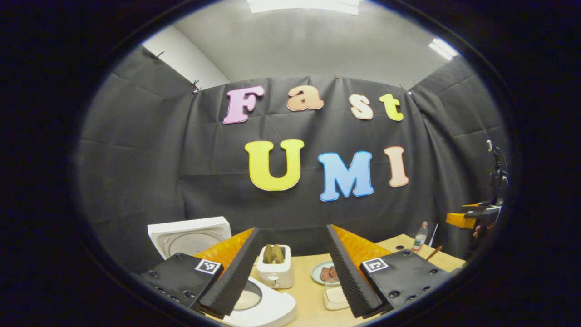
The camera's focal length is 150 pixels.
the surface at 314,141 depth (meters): 0.883
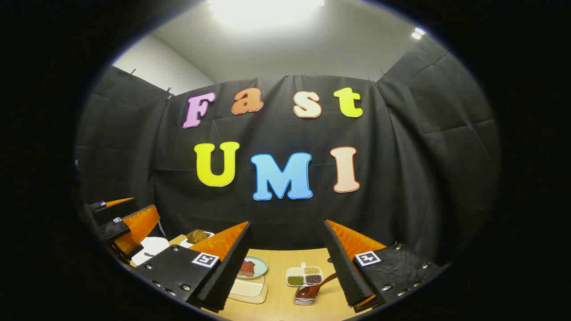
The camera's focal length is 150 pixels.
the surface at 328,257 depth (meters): 0.544
